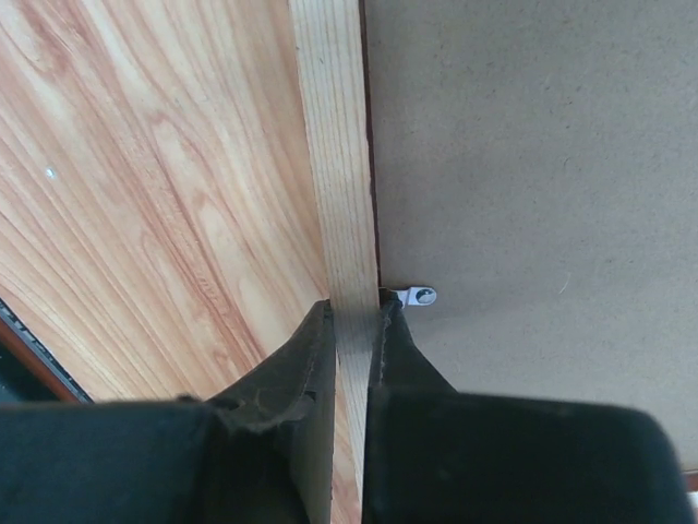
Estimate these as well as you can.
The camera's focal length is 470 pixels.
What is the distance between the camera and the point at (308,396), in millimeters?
79
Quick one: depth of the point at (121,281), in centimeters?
15.0
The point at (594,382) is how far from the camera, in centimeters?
18.8
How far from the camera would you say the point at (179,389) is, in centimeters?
17.8
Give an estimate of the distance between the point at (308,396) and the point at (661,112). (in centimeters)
12.4
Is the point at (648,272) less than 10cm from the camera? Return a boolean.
False
